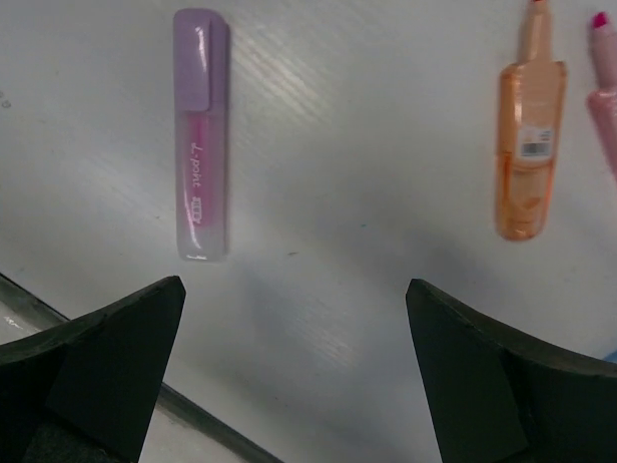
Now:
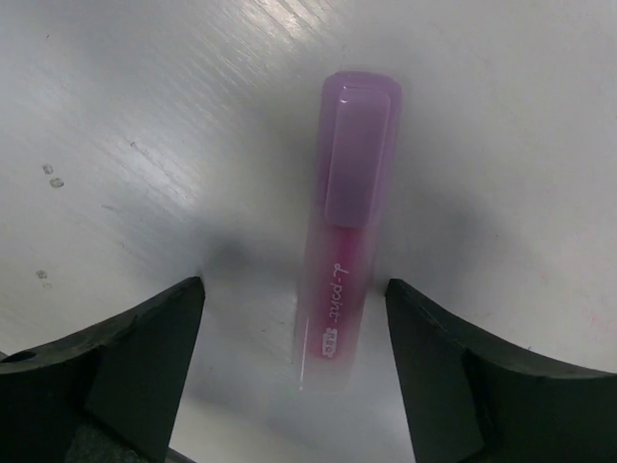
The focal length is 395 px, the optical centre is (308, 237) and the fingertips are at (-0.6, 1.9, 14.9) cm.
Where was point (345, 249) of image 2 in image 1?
[196, 131]
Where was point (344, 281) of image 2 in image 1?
[200, 156]
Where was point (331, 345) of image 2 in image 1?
[197, 212]
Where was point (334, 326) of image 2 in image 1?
[198, 194]
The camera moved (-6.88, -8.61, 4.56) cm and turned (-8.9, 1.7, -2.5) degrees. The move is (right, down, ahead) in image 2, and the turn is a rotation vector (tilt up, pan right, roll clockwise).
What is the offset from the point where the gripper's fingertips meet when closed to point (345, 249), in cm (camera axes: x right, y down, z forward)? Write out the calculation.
Match in image 1: (196, 131)
Lens distortion: small
Corrected for the turn = (196, 131) rotated by (8.9, -1.7, 2.5) degrees = (183, 55)
Disparity in y = 55 - 249 = -194 px
Pixels from centre = 55 - 237 = -182 px
Depth = (focal length · move down - pixels from centre · move ahead) / disparity = (395 · (-8.61) - (-182) · 4.56) / (-194) = (-3400.95 - (-829.92)) / (-194) = -2571.03 / (-194) = 13.3 cm
Right of the camera = (x - centre x) · depth / focal length = (345 - 308) · 13.3 / 395 = 1.2 cm
Down from the camera = (y - centre y) · depth / focal length = (249 - 237) · 13.3 / 395 = 0.4 cm
Offset = (right, down, depth) - fingertips = (1.2, 0.4, 13.3) - (-0.6, 1.9, 14.9) = (1.8, -1.5, -1.6) cm
Is that point where the fingertips would close? no
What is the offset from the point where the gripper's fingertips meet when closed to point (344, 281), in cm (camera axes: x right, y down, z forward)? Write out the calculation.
Match in image 1: (200, 156)
Lens distortion: small
Corrected for the turn = (200, 156) rotated by (8.9, -1.7, 2.5) degrees = (187, 83)
Disparity in y = 83 - 281 = -198 px
Pixels from centre = 83 - 237 = -154 px
Depth = (focal length · move down - pixels from centre · move ahead) / disparity = (395 · (-8.61) - (-154) · 4.56) / (-198) = (-3400.95 - (-702.24)) / (-198) = -2698.71 / (-198) = 13.6 cm
Right of the camera = (x - centre x) · depth / focal length = (344 - 308) · 13.6 / 395 = 1.2 cm
Down from the camera = (y - centre y) · depth / focal length = (281 - 237) · 13.6 / 395 = 1.5 cm
Offset = (right, down, depth) - fingertips = (1.2, 1.5, 13.6) - (-0.6, 1.9, 14.9) = (1.8, -0.4, -1.3) cm
Is that point where the fingertips would close? maybe
